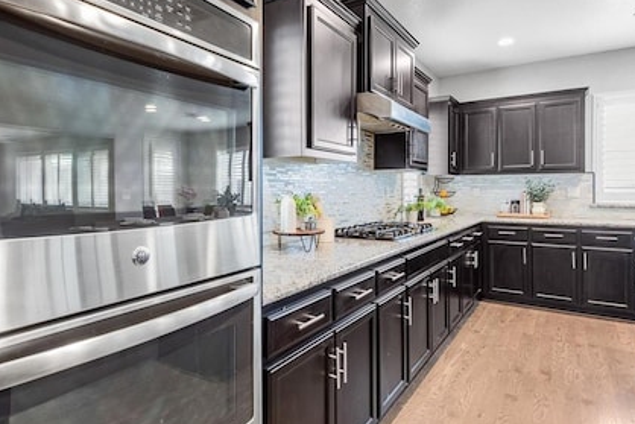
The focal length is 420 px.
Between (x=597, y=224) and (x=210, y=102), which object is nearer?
(x=210, y=102)

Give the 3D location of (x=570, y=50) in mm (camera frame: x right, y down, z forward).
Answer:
(2820, -1808, 4629)

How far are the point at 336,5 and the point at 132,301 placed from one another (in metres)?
2.03

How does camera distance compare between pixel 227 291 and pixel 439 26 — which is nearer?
pixel 227 291

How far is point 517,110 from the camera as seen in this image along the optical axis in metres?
4.88

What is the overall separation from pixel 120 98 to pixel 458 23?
379 cm

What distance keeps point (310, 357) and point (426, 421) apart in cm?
121

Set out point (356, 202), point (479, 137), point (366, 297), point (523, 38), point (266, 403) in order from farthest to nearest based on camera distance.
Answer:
point (479, 137), point (523, 38), point (356, 202), point (366, 297), point (266, 403)

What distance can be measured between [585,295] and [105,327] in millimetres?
4695

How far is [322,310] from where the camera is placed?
171 cm

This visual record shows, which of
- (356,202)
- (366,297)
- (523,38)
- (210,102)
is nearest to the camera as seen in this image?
(210,102)

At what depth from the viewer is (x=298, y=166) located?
9.07 feet

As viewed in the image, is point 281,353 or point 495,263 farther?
point 495,263

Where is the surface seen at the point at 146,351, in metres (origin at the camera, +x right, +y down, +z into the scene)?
(-0.36, 0.29, 0.91)

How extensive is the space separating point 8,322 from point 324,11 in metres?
2.06

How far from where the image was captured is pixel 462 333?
3834mm

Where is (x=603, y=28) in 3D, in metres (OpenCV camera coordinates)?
(2.75, -1.77, 3.97)

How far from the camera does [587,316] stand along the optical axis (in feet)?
14.2

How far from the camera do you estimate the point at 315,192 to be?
2.97 metres

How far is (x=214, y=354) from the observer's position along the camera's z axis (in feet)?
3.64

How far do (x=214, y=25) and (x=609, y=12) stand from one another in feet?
13.3

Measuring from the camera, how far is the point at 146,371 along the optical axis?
925 millimetres

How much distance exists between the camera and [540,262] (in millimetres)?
4512
